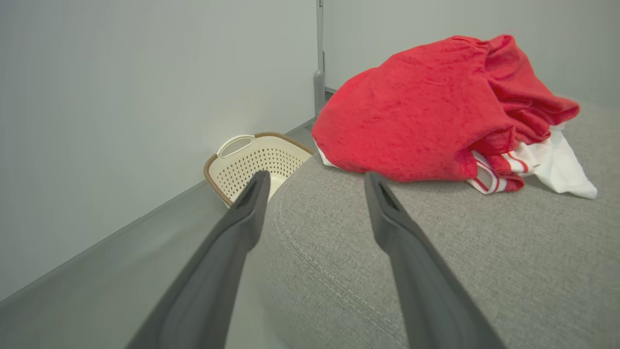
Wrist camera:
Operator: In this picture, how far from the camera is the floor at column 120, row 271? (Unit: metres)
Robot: About 0.487 m
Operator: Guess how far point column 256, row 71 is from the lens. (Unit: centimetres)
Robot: About 61.1 cm
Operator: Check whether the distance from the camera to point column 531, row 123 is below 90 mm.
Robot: No
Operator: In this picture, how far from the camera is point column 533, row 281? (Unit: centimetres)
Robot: About 15.8 cm
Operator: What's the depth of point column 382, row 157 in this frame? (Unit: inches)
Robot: About 8.8 in
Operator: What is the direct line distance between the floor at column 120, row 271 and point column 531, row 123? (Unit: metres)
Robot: About 0.718 m
